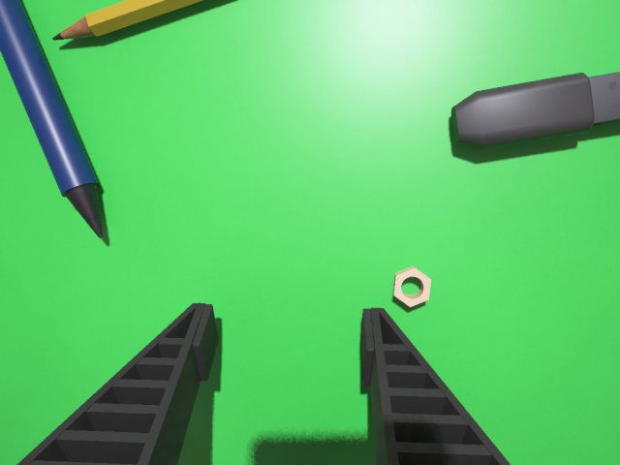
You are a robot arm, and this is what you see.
> How far are the pen at (48, 113) and point (443, 285) from each other?
[a] 12.5cm
[b] 25.9cm
a
> The USB stick at (536, 110) closer than point (121, 149)?
[a] Yes
[b] No
a
> Check whether the distance from the camera to the nut at (417, 296) exceeds 17cm.
[a] Yes
[b] No
b
